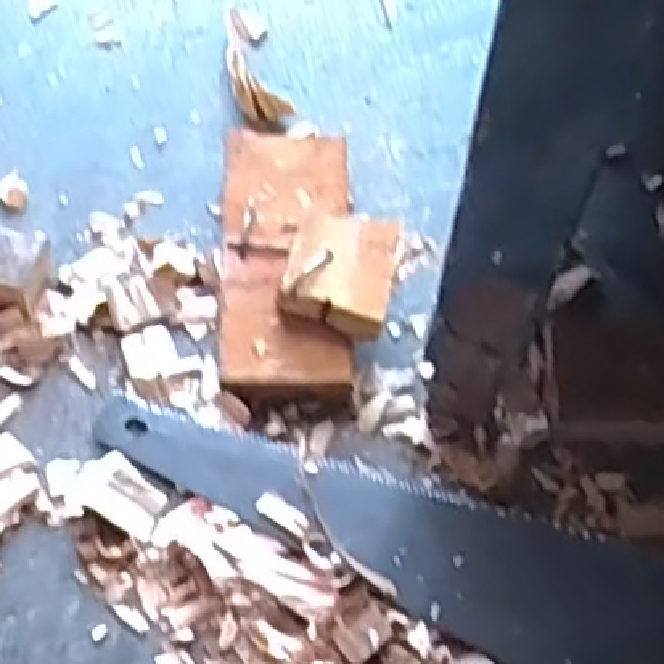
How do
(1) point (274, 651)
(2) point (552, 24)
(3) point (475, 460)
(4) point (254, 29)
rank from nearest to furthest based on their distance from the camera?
1. (2) point (552, 24)
2. (1) point (274, 651)
3. (3) point (475, 460)
4. (4) point (254, 29)

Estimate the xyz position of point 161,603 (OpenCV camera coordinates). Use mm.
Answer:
(-93, 148, 584)

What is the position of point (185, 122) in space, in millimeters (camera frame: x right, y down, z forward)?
(-100, -143, 735)

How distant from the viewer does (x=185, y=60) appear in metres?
0.758

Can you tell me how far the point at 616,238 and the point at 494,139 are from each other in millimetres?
299

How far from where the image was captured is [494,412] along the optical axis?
0.647 m

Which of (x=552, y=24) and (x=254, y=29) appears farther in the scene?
(x=254, y=29)

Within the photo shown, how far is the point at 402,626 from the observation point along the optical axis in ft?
1.894

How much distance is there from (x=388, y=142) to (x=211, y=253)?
14.6 cm

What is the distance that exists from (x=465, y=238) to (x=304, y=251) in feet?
0.492

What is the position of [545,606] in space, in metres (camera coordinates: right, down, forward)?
(0.112, 0.145, 0.577)

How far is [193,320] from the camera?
0.660 meters

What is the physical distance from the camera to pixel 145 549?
589 mm

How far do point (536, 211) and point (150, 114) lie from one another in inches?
14.12

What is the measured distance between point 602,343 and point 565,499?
0.095m

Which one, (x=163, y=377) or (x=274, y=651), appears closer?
(x=274, y=651)

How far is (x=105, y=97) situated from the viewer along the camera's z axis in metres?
0.742

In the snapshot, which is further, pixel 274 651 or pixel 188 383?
pixel 188 383

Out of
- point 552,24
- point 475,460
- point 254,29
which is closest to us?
point 552,24

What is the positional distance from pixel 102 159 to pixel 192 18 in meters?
0.137

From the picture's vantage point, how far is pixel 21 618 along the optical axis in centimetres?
58.0

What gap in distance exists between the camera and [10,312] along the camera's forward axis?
0.650 meters

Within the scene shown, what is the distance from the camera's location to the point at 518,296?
0.518 m
